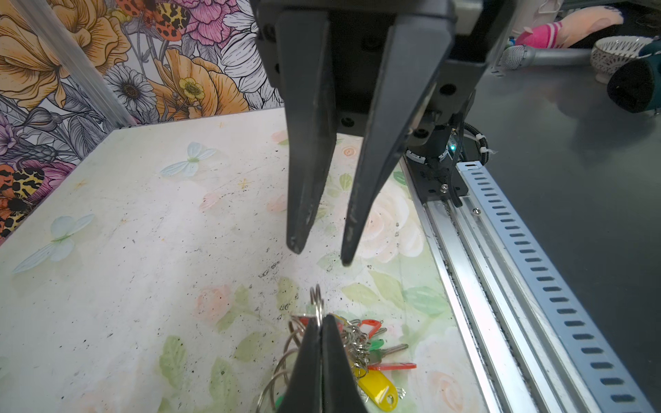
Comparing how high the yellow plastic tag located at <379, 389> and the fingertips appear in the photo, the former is lower.
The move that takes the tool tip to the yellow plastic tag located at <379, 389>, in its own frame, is 55 mm right, 158 mm down and 57 mm forward.
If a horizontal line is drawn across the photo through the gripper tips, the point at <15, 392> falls below it.
